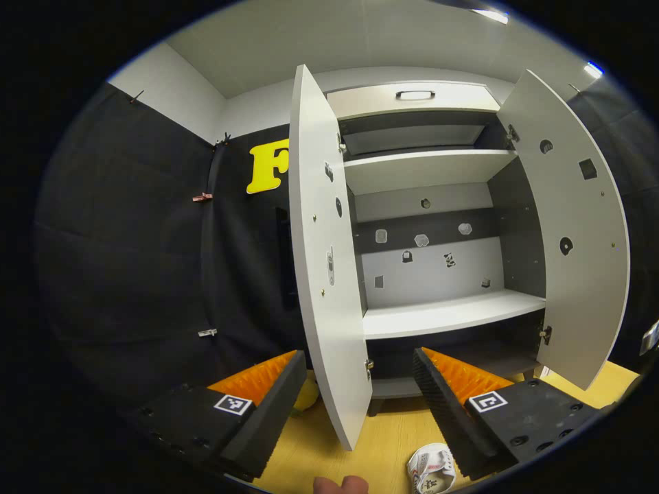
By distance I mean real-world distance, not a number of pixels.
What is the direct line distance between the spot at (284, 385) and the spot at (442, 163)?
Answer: Around 61 centimetres
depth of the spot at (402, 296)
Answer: Around 69 centimetres
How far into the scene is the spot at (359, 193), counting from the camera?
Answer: Around 73 centimetres
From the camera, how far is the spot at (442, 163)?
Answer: Around 48 centimetres
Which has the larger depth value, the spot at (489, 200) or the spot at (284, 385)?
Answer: The spot at (489, 200)
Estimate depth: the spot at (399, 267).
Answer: Around 70 centimetres
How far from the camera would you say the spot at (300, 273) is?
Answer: Around 22 centimetres
